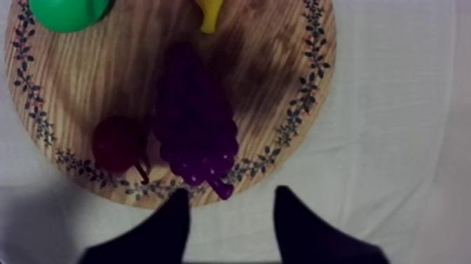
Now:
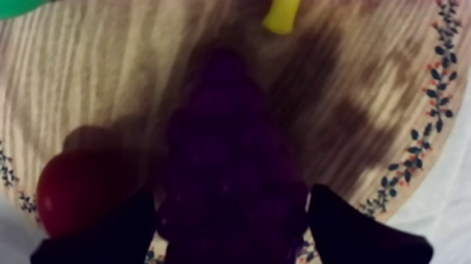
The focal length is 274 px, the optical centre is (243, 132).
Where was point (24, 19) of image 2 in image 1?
[66, 36]
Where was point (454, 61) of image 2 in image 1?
[322, 33]
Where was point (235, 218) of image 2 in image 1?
[194, 119]
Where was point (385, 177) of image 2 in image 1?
[289, 109]
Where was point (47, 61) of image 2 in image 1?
[82, 59]
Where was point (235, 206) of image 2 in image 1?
[193, 113]
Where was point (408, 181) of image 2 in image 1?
[307, 112]
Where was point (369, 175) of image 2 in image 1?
[277, 108]
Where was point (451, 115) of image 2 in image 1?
[328, 66]
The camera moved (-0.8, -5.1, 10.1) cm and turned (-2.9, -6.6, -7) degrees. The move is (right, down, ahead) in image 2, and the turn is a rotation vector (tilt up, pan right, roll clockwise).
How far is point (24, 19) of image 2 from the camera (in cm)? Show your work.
In image 1: (66, 36)
Lens distortion: too large to triangulate
Depth ≈ 9.3 cm
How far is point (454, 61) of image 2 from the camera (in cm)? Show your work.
In image 1: (322, 33)
Lens distortion: too large to triangulate
Depth ≈ 11.3 cm
